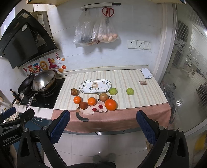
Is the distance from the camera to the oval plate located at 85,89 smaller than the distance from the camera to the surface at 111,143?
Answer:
yes
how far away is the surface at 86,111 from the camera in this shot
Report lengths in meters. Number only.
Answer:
0.551
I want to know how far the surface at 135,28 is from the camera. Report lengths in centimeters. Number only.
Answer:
52.5
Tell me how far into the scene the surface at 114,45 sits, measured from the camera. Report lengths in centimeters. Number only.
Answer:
68.0
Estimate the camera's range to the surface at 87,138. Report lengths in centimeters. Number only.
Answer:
105.4
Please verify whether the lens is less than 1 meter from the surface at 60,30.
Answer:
yes
